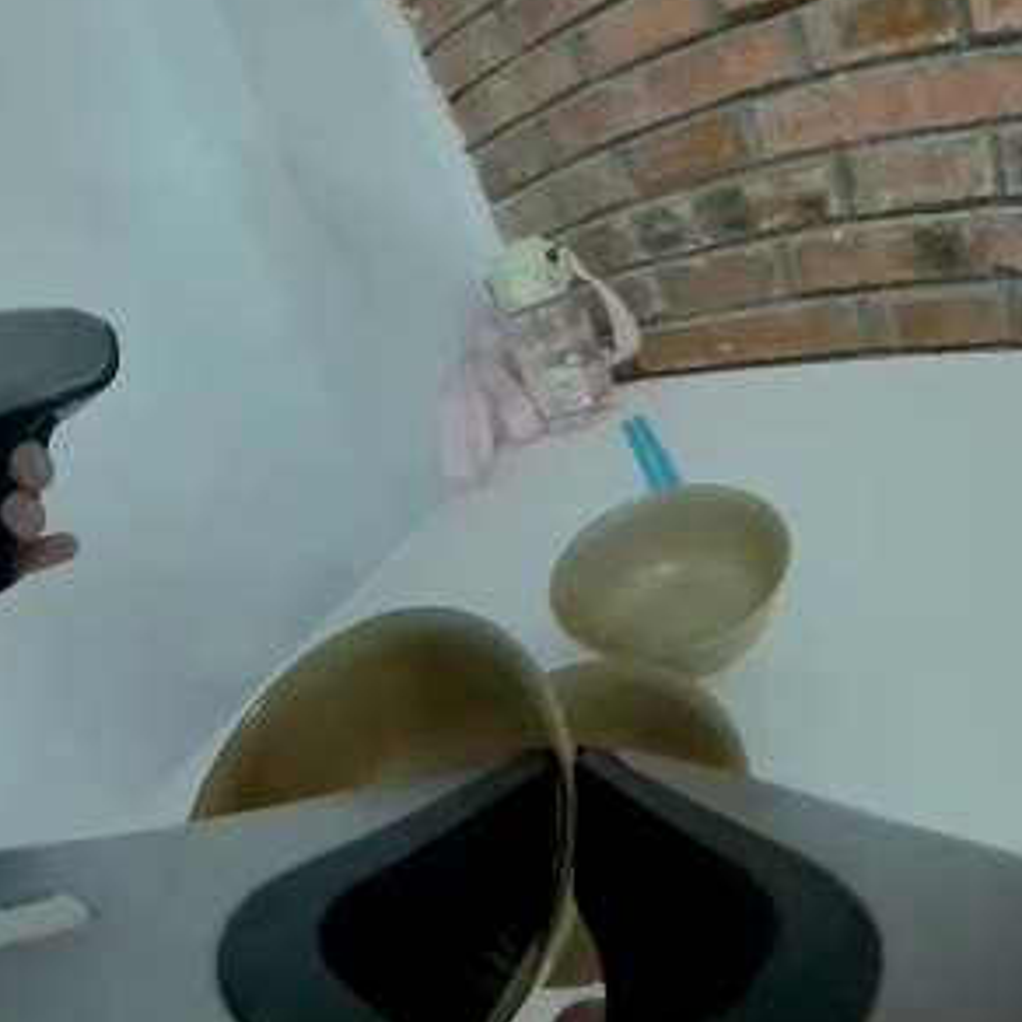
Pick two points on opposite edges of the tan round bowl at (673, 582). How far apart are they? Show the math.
True size ≈ 10.8 cm
Opposite edges: (569, 546), (774, 595)
Apparent size = √((774 - 569)² + (595 - 546)²) = 211 px
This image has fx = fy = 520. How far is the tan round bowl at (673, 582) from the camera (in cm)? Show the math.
Depth = focal length × true size / apparent size = 520 × 10.8 / 211 = 26.6 cm
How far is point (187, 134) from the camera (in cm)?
32.9
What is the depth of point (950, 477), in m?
0.282
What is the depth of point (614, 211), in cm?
47.6
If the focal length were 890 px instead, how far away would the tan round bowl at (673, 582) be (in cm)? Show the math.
Depth = focal length × true size / apparent size = 890 × 10.8 / 211 = 45.6 cm
